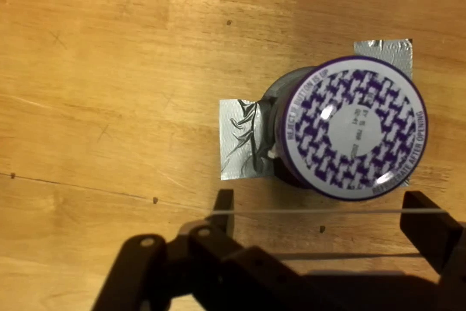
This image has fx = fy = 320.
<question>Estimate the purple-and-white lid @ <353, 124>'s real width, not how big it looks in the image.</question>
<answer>6.5 centimeters</answer>
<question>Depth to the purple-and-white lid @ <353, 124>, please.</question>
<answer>14.3 centimeters</answer>
